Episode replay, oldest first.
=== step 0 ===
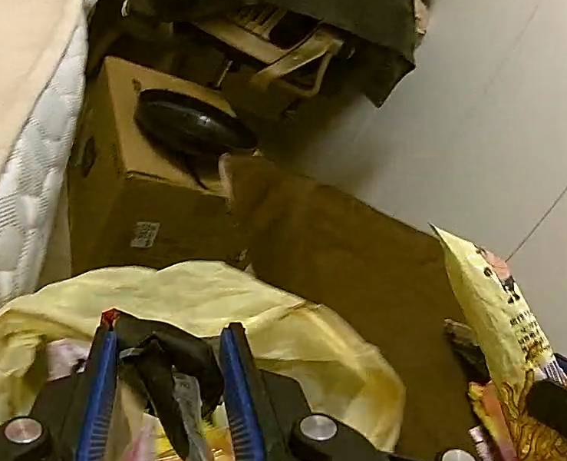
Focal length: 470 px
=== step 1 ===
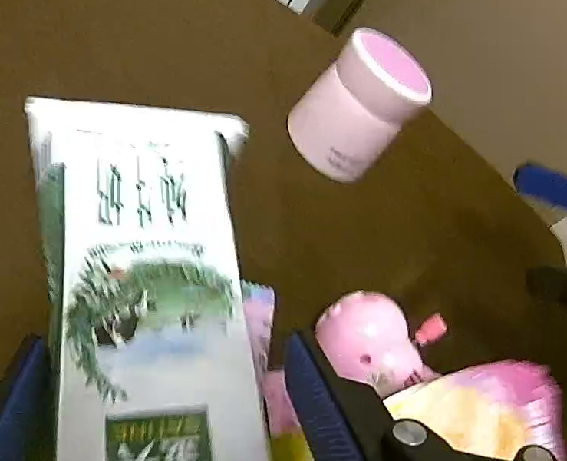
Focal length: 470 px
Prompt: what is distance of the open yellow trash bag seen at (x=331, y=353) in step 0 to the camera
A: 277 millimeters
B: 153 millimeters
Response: A

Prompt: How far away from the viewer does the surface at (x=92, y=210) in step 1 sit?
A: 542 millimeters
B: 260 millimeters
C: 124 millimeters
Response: C

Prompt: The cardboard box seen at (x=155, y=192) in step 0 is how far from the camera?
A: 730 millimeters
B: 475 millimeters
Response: A

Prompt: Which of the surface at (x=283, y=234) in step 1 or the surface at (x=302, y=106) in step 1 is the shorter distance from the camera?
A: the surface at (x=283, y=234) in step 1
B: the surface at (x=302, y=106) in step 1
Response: A

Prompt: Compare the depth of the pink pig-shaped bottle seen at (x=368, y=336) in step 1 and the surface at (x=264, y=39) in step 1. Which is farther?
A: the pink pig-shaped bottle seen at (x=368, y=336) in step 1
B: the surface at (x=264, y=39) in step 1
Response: B

